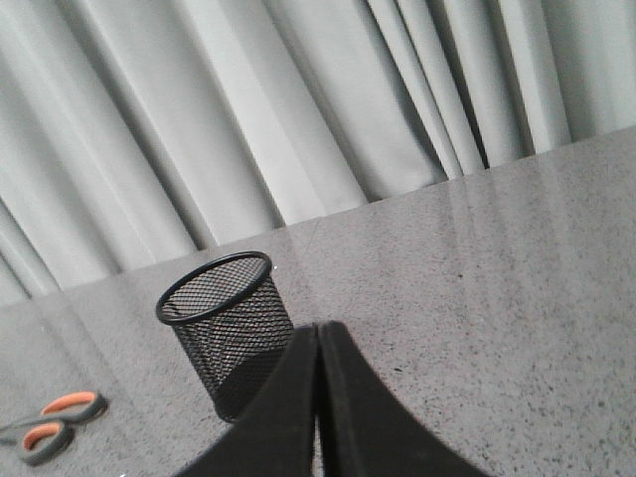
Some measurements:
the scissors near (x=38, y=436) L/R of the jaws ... Left.
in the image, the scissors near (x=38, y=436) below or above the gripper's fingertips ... Below.
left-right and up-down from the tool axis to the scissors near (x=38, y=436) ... Left 10 in, down 10 in.
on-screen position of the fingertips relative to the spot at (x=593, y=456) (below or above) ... Above.
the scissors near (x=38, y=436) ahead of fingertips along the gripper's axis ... 10 in.
